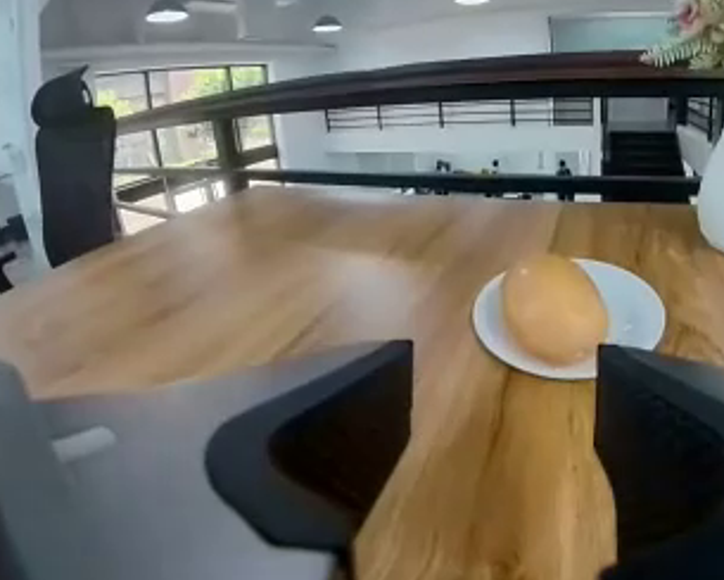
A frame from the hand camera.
Prompt: What's the z-distance of the spot at (x=672, y=331) from the camera in cm?
Response: 21 cm

Prompt: Compute the depth of the spot at (x=276, y=205) in camera coordinates. Use cm.
Response: 70 cm

Prompt: Need depth of the spot at (x=559, y=243) from the camera. Use cm.
Response: 36 cm

Prompt: If I'm looking through this camera, how far away is the spot at (x=644, y=8) in cm?
Response: 294 cm

Prompt: The spot at (x=226, y=48) and the spot at (x=281, y=148): which of them is farther from the lens?
Response: The spot at (x=281, y=148)

